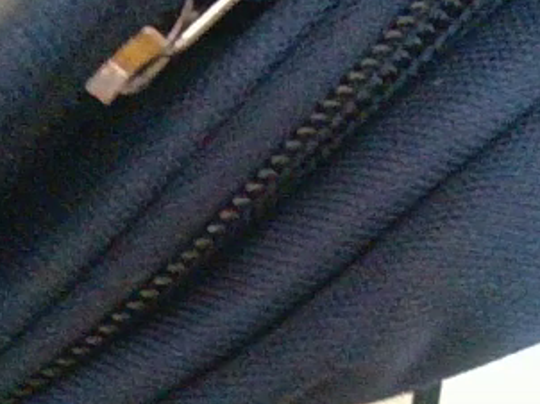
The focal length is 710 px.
**Give me the depth of the spot at 124,140.**
5.7 cm

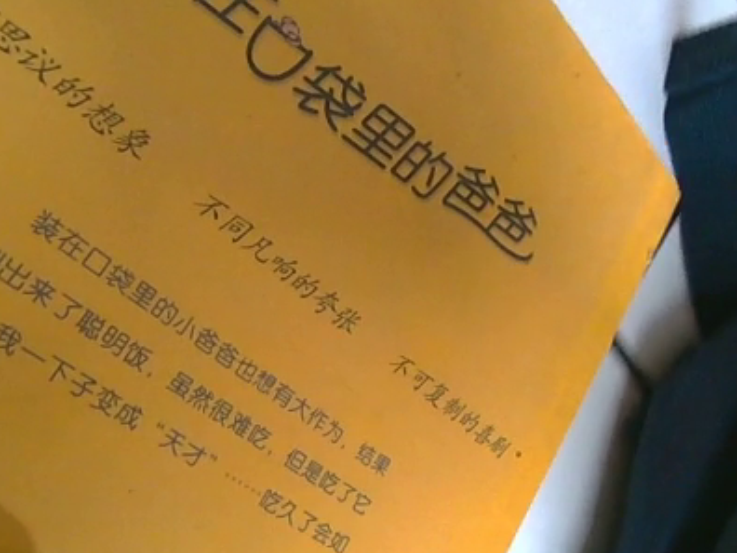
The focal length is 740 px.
**Give me the depth of the spot at 577,41.**
14.5 cm

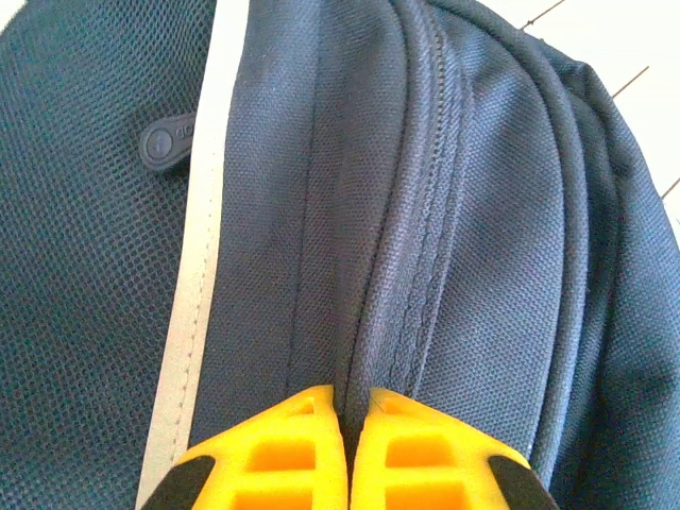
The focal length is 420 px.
**Give me the depth of the spot at 284,124.**
11.8 cm

